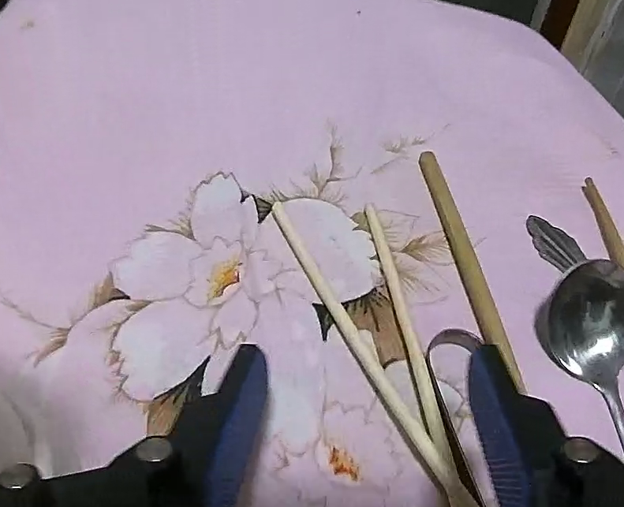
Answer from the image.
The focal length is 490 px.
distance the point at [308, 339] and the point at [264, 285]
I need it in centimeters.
2.6 cm
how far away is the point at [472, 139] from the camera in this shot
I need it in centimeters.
24.3 cm
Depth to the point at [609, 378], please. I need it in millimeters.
155 mm
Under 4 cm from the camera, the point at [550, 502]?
no
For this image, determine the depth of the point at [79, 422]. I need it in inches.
5.2 in
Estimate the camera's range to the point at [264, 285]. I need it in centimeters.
17.0 cm
